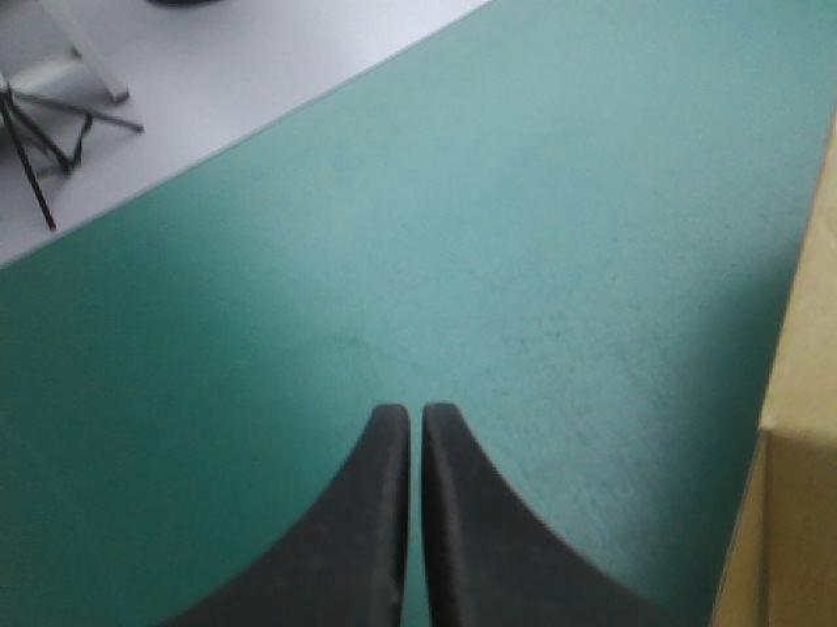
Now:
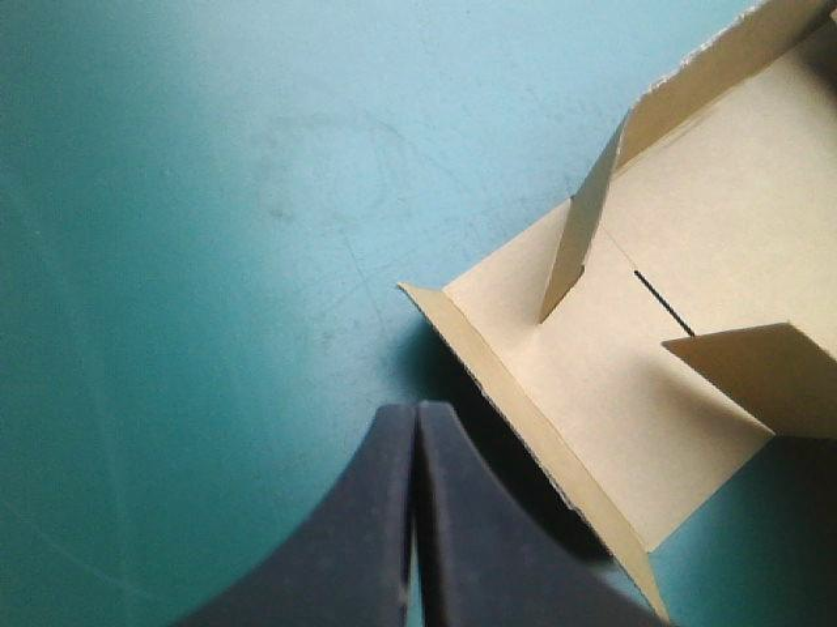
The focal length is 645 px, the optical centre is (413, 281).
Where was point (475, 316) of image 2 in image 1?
hidden
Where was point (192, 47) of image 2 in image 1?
[192, 312]
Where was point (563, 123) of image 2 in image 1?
[513, 290]
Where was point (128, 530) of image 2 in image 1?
out of view
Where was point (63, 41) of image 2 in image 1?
[93, 335]
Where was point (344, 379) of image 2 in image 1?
hidden
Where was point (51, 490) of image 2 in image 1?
out of view
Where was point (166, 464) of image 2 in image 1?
out of view
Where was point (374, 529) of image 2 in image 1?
on the gripper
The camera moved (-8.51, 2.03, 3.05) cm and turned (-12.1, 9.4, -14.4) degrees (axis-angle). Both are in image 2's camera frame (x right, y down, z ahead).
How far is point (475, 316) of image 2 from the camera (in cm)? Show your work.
Same point in image 1: hidden, so can't triangulate
Depth by eye ≈ 35.5 cm
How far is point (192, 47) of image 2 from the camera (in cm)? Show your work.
Same point in image 1: (192, 312)
Lens distortion: small
With the camera's turn undone = (192, 312) rotated by (12.1, -9.4, 14.4) degrees = (77, 97)
Parallax in x = 77 − 192 = -115 px
Pixels from centre = 77 − 413 = -336 px
Depth = (focal length × move right − pixels from centre × move ahead) ÷ parallax = (645 × (-8.51) − (-336) × 3.05) ÷ (-115) = (-5488.95 − (-1024.8)) ÷ (-115) = -4464.15 ÷ (-115) = 38.8 cm
